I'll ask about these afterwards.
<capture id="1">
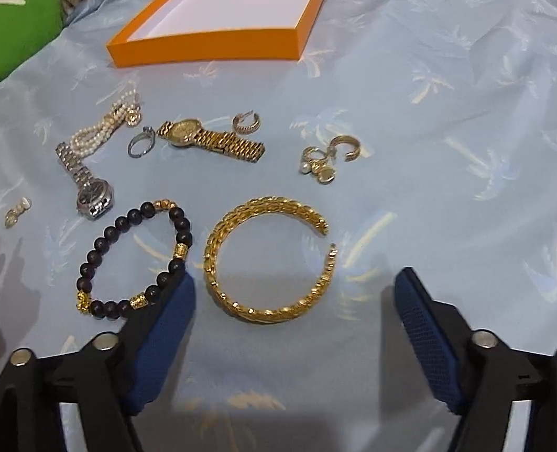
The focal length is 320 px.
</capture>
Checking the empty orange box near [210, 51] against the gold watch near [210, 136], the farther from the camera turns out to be the empty orange box.
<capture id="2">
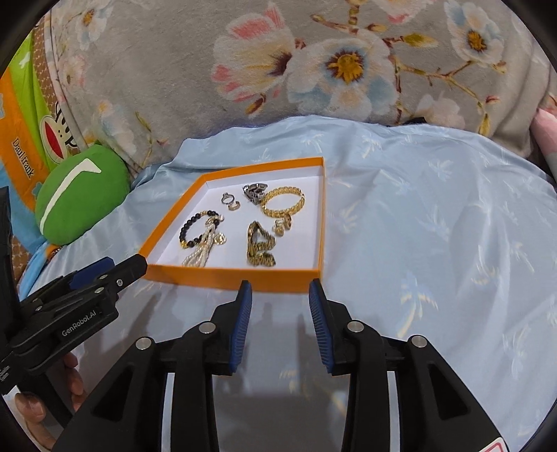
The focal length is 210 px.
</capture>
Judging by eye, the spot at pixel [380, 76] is 292 mm from the camera.
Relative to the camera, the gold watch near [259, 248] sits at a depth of 213 mm.
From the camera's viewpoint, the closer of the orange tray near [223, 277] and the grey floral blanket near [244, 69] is the orange tray.
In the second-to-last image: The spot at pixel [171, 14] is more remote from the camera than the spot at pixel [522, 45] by 118 mm.
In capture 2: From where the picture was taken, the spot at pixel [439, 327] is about 115 mm away.
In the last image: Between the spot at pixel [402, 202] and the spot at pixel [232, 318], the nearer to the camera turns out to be the spot at pixel [232, 318].
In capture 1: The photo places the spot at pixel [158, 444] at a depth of 100 mm.
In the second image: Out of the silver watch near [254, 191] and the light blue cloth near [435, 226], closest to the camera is the light blue cloth.
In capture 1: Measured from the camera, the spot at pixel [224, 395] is 111 mm away.
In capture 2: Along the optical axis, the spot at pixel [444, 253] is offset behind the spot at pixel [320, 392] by 54 mm.
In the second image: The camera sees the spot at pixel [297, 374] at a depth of 121 mm.
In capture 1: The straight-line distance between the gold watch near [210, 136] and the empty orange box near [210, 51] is 115 mm.
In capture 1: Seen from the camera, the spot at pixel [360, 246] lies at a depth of 140 mm.
